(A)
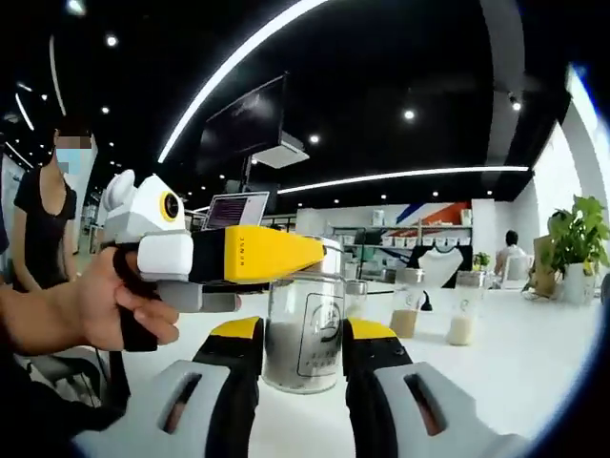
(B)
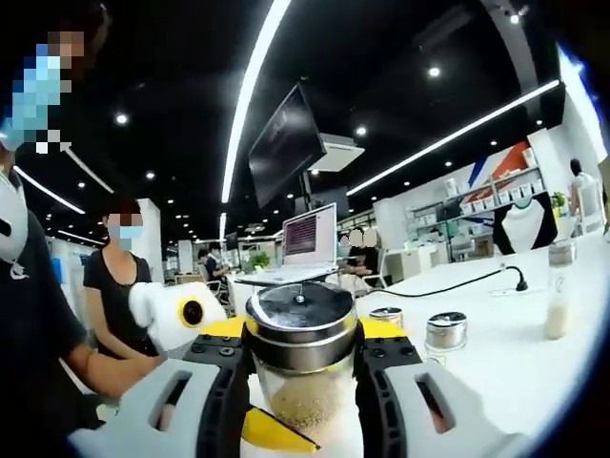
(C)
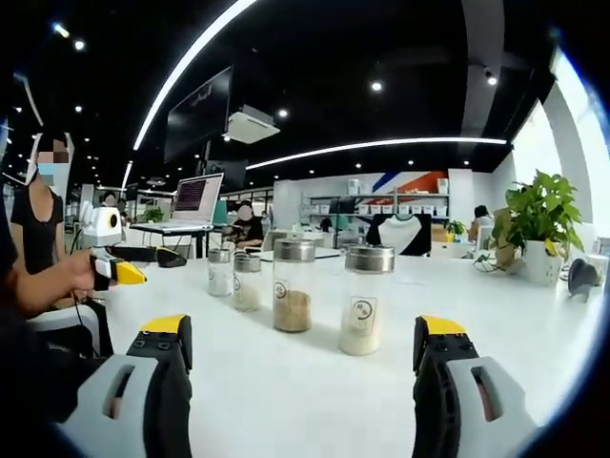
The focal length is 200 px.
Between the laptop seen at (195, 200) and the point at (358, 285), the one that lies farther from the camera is the laptop seen at (195, 200).
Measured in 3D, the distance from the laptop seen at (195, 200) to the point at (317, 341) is 0.85m.
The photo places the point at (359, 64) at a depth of 1.88m.
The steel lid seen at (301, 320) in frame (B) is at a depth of 0.08m.
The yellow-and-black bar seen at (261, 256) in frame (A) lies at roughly 0.09m from the camera.
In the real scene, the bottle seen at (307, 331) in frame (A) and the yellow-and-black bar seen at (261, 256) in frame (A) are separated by 0.04m, point to point.
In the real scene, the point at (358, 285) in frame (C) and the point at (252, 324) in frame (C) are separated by 0.16m, point to point.
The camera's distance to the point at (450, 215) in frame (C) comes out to 3.76m.
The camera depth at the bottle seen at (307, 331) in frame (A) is 0.09m.
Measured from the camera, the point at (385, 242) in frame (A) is 5.01m away.
